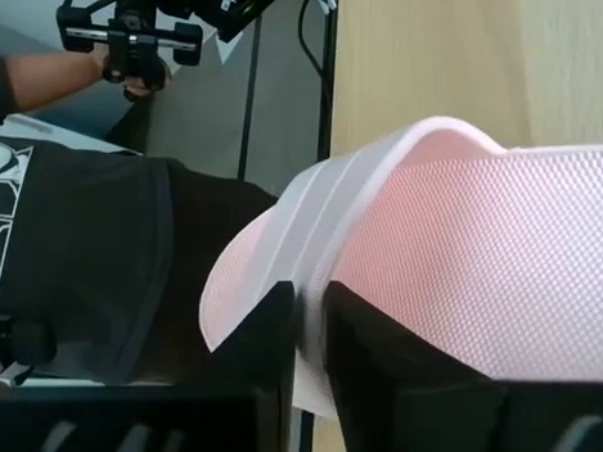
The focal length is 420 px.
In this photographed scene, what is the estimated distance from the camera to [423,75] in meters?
0.221

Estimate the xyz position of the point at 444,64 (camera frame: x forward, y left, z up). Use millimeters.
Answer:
(212, -70, 80)

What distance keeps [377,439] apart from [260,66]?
2.634 m

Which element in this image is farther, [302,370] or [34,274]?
[34,274]

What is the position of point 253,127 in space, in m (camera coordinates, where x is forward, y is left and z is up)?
(2.372, 0.276, 0.562)

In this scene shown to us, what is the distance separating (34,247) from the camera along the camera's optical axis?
0.466m

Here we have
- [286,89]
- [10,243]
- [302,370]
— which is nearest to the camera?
[302,370]

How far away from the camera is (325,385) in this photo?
0.339ft

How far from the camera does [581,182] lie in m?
0.132

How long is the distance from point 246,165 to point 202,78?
123.2 cm

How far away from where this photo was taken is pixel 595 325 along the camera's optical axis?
0.397 feet

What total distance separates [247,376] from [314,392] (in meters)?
0.050

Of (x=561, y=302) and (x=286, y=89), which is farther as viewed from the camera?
(x=286, y=89)

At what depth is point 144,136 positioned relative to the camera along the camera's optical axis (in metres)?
3.802

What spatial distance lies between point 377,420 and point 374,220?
3.63 inches

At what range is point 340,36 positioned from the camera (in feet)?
0.932

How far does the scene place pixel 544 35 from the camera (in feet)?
0.581

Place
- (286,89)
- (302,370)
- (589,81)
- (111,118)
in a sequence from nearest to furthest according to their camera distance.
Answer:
1. (302,370)
2. (589,81)
3. (286,89)
4. (111,118)

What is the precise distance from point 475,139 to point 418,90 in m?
0.096

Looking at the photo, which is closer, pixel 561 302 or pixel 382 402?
pixel 382 402

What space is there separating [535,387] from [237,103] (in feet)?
8.896

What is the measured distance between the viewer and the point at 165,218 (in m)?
0.561

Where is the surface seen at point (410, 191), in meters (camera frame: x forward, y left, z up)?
(0.149, -0.038, 0.012)
